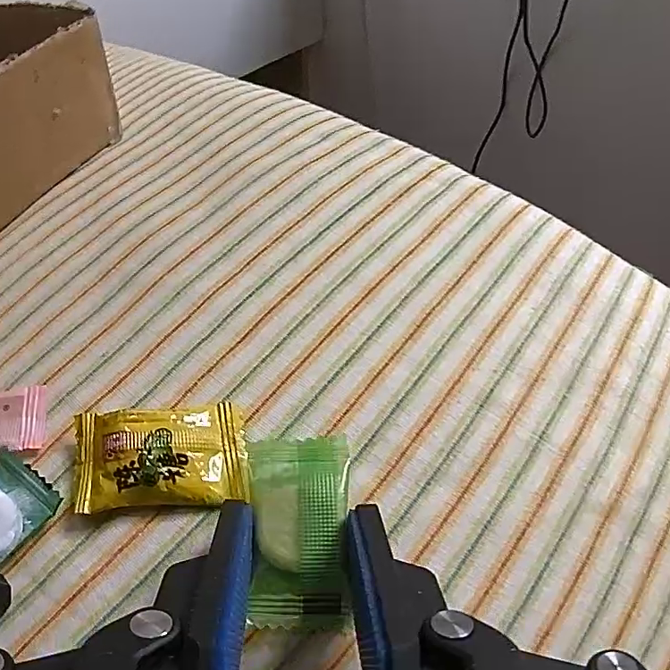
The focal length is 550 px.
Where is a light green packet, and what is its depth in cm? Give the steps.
Pixel: (297, 479)
Edges: (297, 440), (297, 628)
Apparent span = 628 - 440 = 188 px
Real span ≈ 4.5 cm
Depth = focal length * real span / apparent span = 550 * 4.5 / 188 = 13.2 cm
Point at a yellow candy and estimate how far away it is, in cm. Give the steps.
Pixel: (133, 455)
Edges: (155, 410), (161, 504)
Apparent span = sqrt((161 - 155)^2 + (504 - 410)^2) = 94 px
Real span ≈ 2.4 cm
Depth = focal length * real span / apparent span = 550 * 2.4 / 94 = 14.0 cm
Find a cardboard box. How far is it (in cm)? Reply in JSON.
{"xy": [13, 84], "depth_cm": 15.8}
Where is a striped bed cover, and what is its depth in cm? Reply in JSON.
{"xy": [599, 471], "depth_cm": 13.4}
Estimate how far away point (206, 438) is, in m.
0.137
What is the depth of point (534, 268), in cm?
17.3
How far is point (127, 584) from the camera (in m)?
0.123
